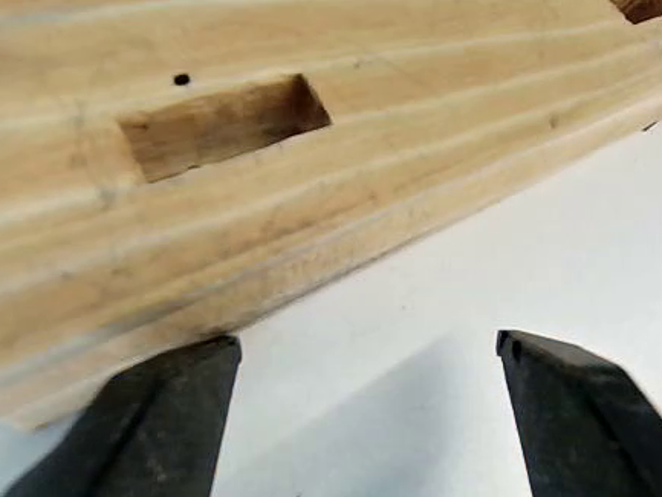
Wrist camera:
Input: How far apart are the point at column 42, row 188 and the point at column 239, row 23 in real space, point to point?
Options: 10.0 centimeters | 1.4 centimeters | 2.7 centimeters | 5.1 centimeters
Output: 5.1 centimeters
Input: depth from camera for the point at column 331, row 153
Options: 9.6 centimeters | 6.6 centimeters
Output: 9.6 centimeters
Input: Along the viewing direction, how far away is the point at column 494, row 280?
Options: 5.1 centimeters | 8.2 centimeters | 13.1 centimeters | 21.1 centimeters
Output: 13.1 centimeters
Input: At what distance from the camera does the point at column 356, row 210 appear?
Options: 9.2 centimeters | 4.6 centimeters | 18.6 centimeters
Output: 9.2 centimeters
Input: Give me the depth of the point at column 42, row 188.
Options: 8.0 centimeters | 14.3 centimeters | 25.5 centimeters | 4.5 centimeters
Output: 8.0 centimeters
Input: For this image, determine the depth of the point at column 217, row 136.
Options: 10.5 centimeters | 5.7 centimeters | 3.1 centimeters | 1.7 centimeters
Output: 10.5 centimeters
